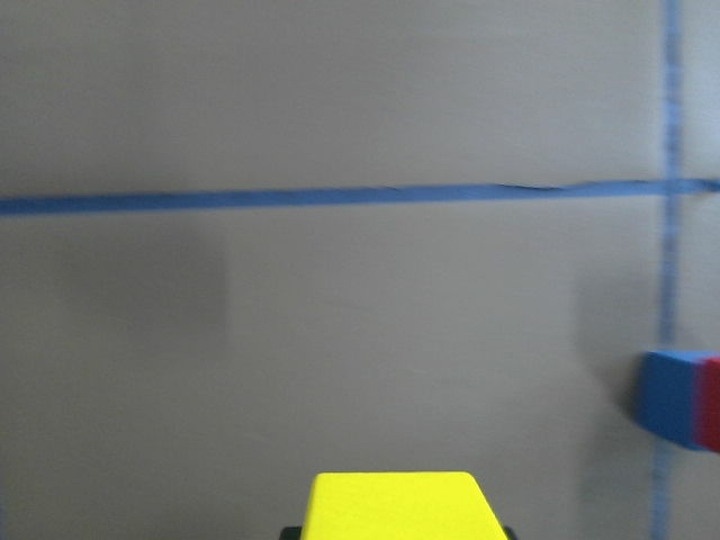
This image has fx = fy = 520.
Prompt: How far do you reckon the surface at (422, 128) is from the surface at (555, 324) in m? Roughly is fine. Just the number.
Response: 0.15

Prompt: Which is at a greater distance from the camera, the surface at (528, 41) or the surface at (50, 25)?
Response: surface at (528, 41)

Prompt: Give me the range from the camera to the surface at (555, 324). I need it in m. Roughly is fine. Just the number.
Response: 0.34

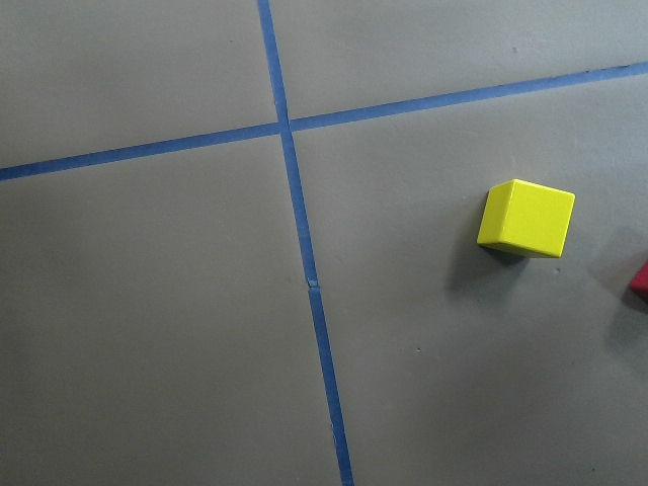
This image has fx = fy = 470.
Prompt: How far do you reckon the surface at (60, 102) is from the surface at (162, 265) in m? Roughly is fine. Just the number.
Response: 0.16

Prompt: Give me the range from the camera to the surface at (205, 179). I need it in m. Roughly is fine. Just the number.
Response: 0.39

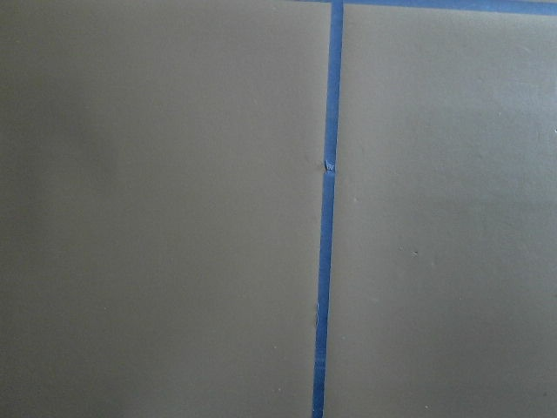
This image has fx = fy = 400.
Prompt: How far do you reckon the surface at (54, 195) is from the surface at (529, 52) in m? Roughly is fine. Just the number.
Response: 0.40

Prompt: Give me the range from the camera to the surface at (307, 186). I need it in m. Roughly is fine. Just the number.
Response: 0.33

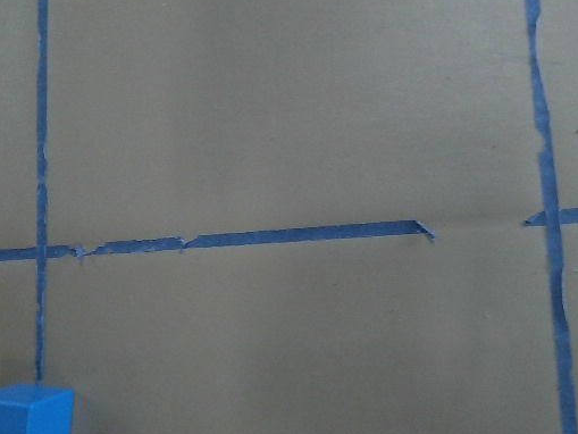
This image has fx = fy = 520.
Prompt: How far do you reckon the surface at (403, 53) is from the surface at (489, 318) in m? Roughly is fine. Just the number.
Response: 0.20

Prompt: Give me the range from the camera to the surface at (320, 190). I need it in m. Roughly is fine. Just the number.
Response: 0.39

